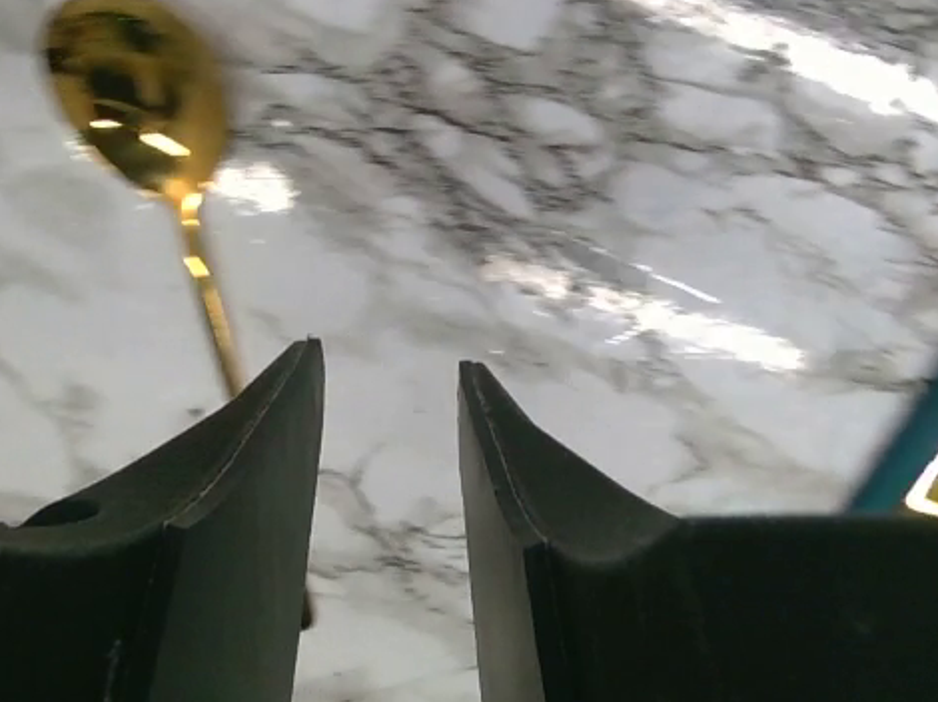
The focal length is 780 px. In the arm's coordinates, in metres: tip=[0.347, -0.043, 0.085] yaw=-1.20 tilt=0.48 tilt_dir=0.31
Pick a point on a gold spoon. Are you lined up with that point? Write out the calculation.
Gold spoon: at (136, 78)
Going straight down, the gripper lands at: (386, 252)
Gap right in the image ≈ -0.057 m
Gap up in the image ≈ 0.048 m
Image right, in the arm's axes = (cos(yaw), sin(yaw)) = (cos(-1.20), sin(-1.20)) = (0.362, -0.932)
Image up, in the arm's axes = (-sin(yaw), cos(yaw)) = (0.932, 0.362)
Move = gap right * image right + gap up * image up = -0.057 * (0.362, -0.932) + 0.048 * (0.932, 0.362) = (0.024, 0.071) m
New position = tip + move = (0.347, -0.043) + (0.024, 0.071) = (0.371, 0.028) m
Length of the move = sqrt(0.024^2 + 0.071^2) = 0.075 m
Lined up (within 0.02 m)? 0.075 >= 0.02, so no
